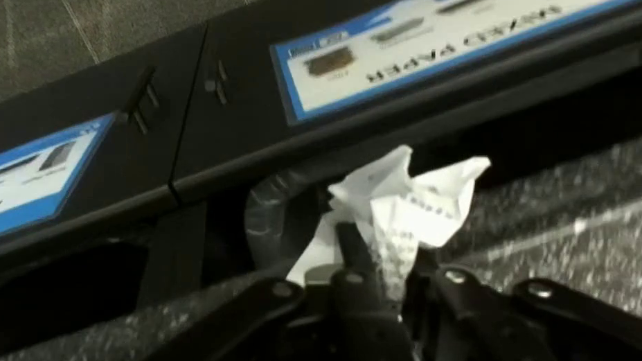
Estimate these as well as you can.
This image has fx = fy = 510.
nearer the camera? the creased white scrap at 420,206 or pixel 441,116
the creased white scrap at 420,206

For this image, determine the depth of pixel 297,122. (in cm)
37.0 cm

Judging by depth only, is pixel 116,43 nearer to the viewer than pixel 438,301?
no

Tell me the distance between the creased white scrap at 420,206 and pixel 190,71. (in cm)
50.6 cm

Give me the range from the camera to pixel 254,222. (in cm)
39.7 cm

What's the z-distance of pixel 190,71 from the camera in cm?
60.2 cm

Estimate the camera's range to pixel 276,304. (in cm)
11.3 cm

